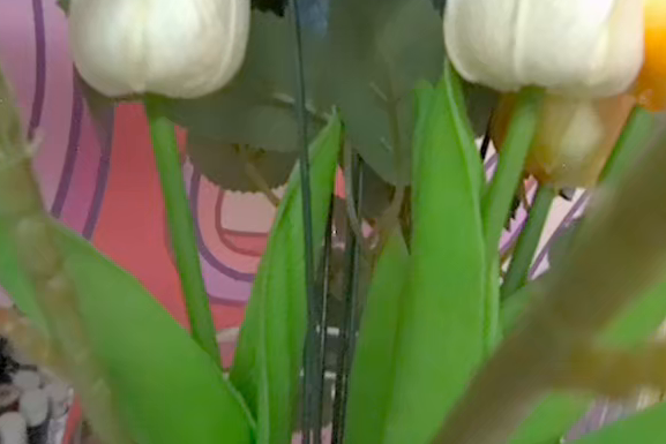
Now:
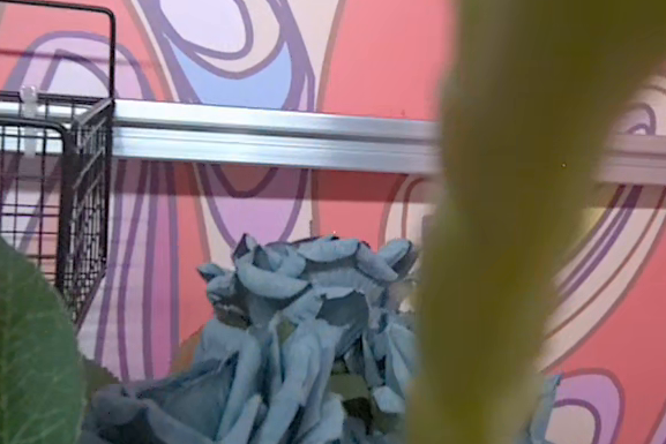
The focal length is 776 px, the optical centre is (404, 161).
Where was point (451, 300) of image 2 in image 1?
moved
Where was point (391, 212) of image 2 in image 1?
out of view
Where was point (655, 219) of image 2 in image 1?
out of view
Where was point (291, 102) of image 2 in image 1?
out of view
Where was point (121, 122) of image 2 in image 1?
out of view
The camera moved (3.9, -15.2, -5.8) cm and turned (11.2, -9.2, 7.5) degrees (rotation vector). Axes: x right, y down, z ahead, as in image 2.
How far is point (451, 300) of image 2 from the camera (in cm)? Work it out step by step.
Match in image 1: it moved, so can't triangulate
Depth ~ 6.5 cm
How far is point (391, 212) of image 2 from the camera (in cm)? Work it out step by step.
Match in image 1: out of view, so can't triangulate
Depth ~ 49.6 cm
